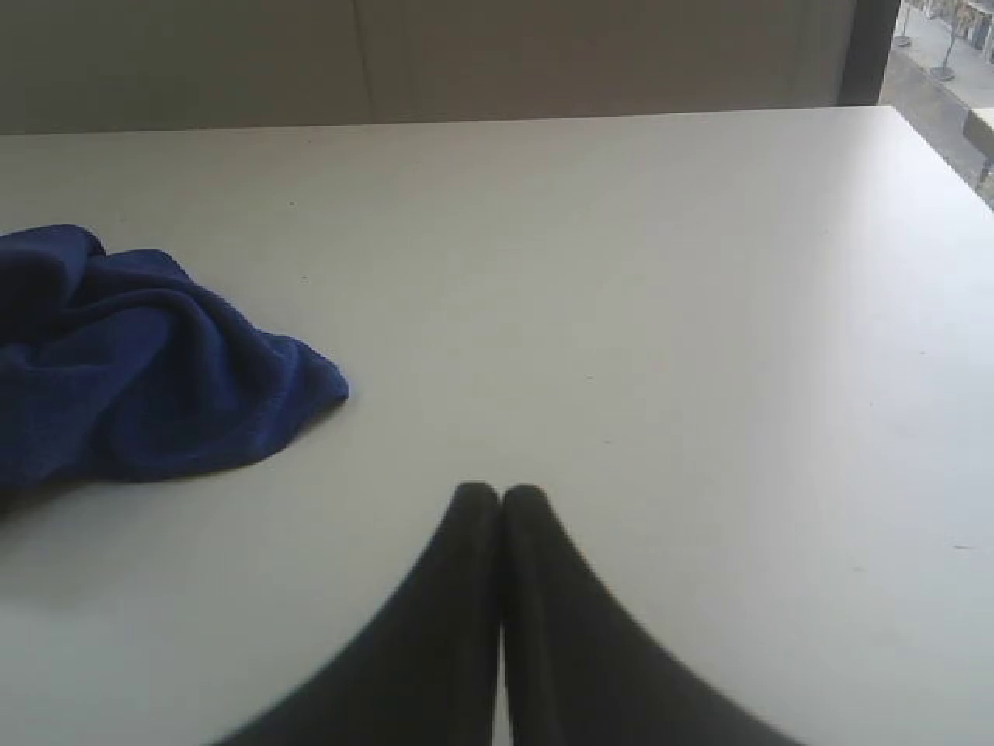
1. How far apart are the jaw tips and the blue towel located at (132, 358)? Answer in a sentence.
Measured from the fingertips, the blue towel located at (132, 358) is 10.8 inches away.
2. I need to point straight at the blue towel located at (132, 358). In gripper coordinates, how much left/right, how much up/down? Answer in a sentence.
The sideways and vertical offset from the gripper's axis to the blue towel located at (132, 358) is 6.2 inches left and 2.0 inches down.
